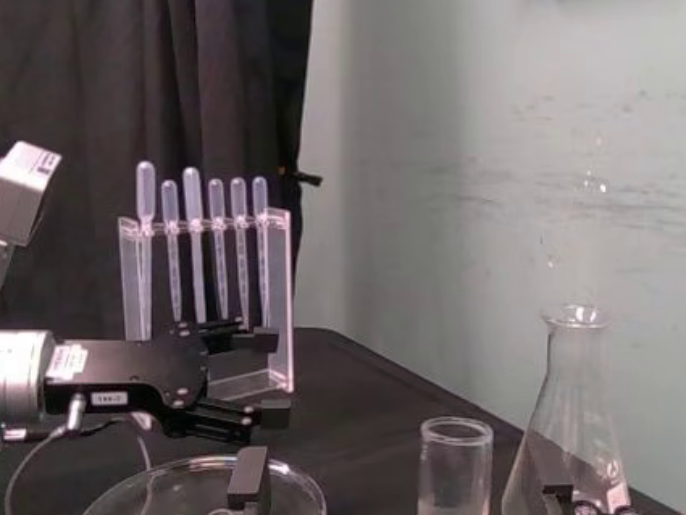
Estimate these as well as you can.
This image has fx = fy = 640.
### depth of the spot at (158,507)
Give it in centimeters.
approx. 28.1 centimeters

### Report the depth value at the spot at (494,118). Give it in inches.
approx. 37.9 inches

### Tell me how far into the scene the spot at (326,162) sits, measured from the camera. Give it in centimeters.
approx. 146.5 centimeters

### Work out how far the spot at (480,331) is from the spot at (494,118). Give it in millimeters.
approx. 344 millimeters

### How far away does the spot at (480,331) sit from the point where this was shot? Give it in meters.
approx. 1.041 meters

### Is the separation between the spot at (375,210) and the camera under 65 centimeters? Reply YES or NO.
NO

